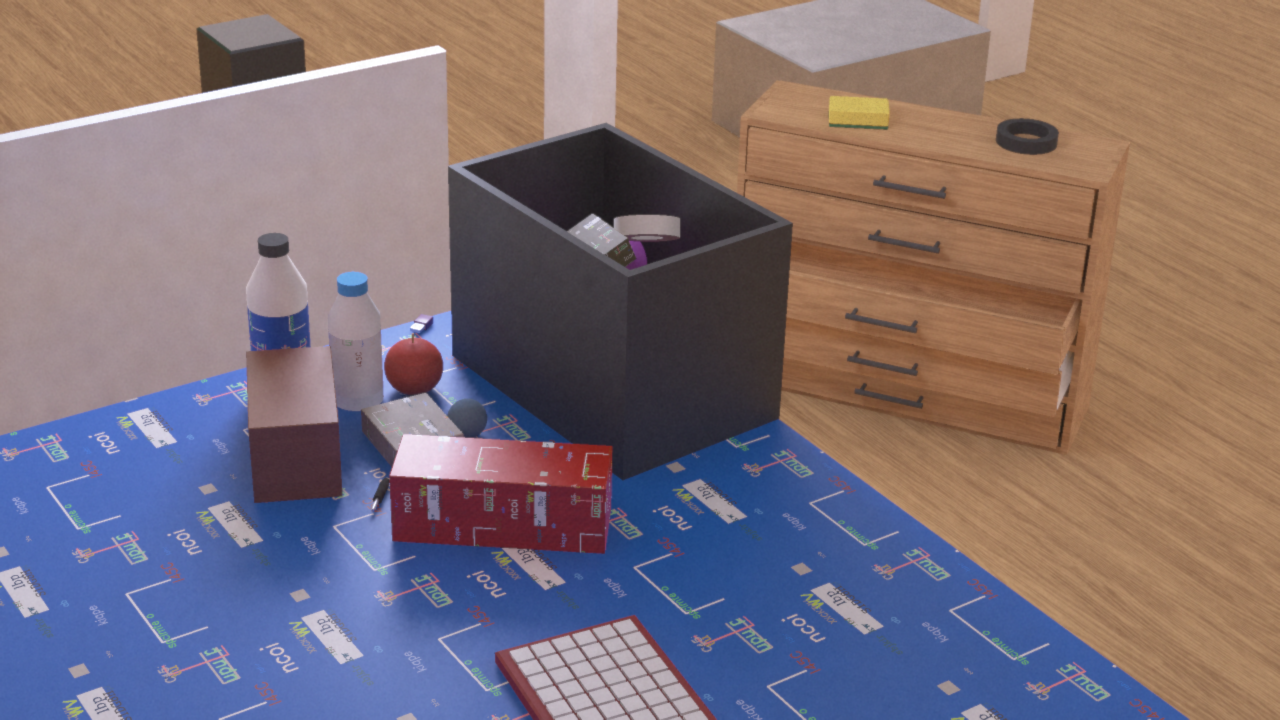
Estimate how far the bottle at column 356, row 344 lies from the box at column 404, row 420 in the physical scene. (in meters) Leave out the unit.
0.09
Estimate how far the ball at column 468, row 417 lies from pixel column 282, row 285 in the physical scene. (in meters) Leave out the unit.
0.23
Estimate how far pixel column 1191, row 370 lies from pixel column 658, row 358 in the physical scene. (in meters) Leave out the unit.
2.38
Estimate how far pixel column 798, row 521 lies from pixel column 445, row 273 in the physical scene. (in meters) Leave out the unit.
0.89
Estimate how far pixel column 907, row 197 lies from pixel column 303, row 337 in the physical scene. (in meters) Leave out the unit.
1.81
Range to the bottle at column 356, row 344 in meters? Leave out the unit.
2.02
